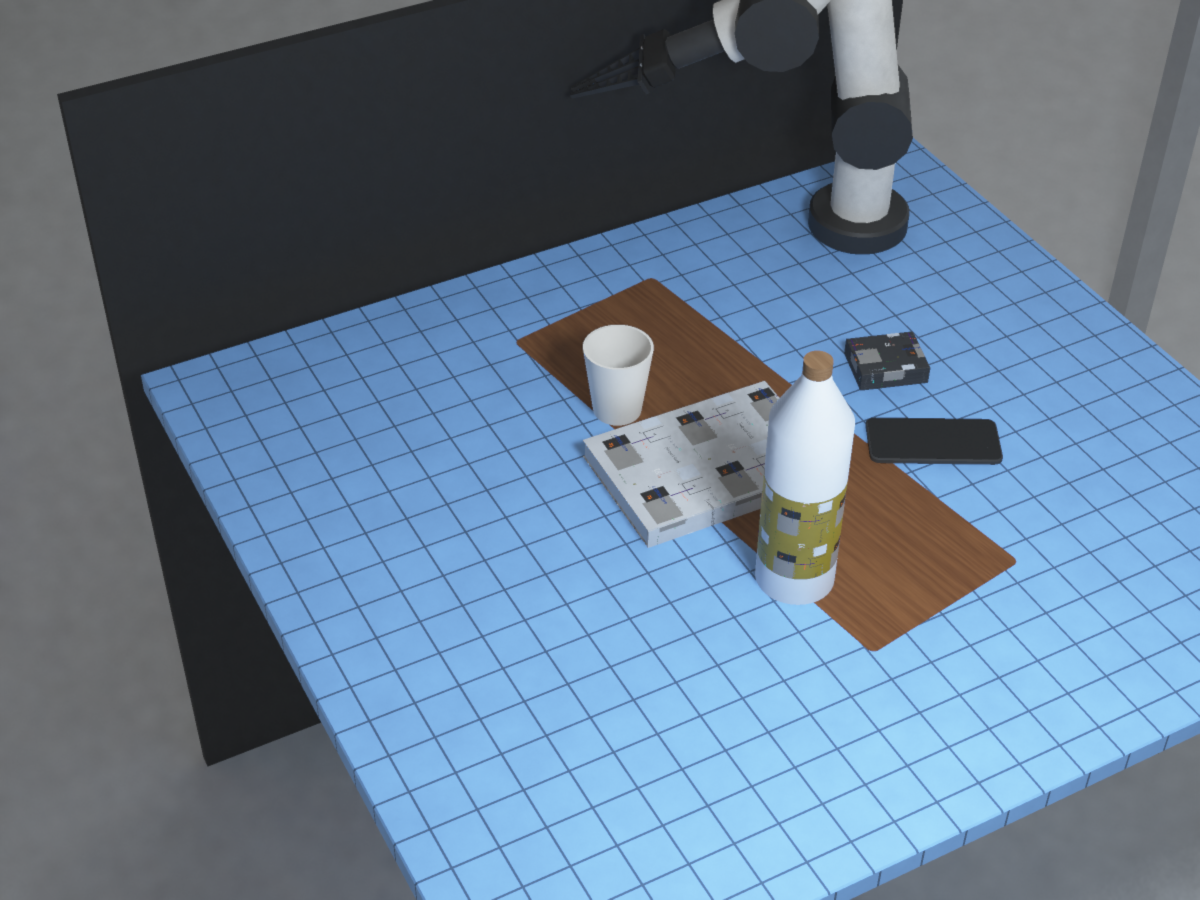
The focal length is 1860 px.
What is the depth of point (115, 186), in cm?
222.4
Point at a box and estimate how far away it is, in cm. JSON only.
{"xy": [887, 360], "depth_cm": 230.3}
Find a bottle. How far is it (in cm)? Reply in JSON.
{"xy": [804, 486], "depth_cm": 191.5}
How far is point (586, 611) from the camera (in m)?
2.026
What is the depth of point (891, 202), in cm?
253.8
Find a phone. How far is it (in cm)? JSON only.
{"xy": [933, 441], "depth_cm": 222.0}
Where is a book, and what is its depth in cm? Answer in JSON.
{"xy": [687, 464], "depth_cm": 216.0}
